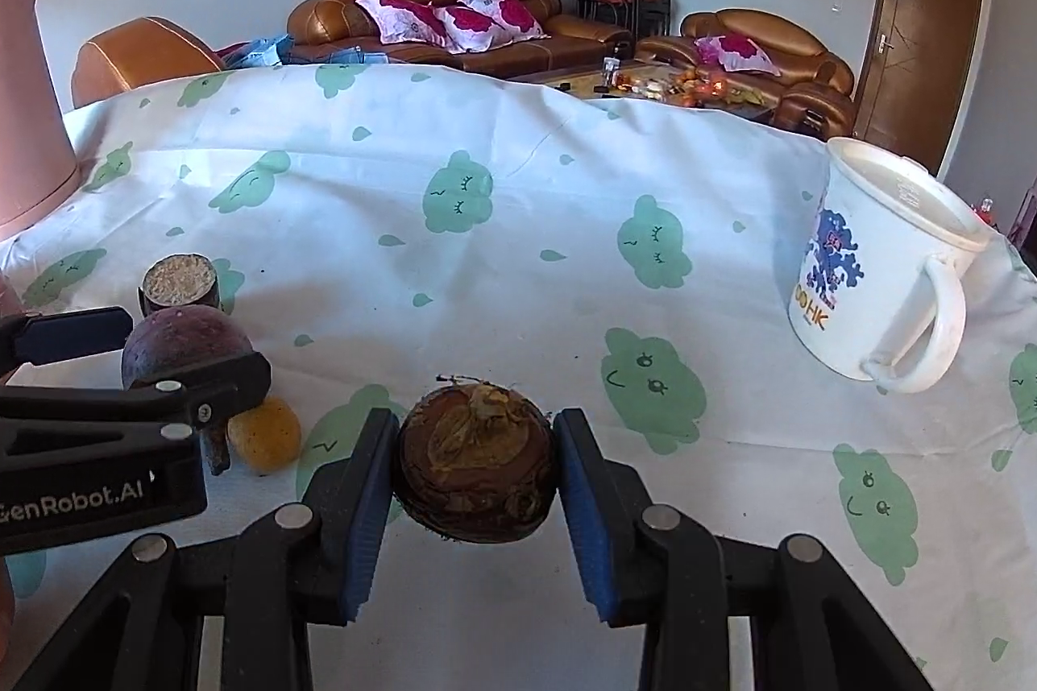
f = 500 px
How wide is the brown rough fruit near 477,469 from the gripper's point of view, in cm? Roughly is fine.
approx. 4 centimeters

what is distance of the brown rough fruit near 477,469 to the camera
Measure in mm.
approx. 99 millimeters

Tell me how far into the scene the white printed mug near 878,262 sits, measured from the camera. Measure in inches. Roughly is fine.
approx. 6 inches

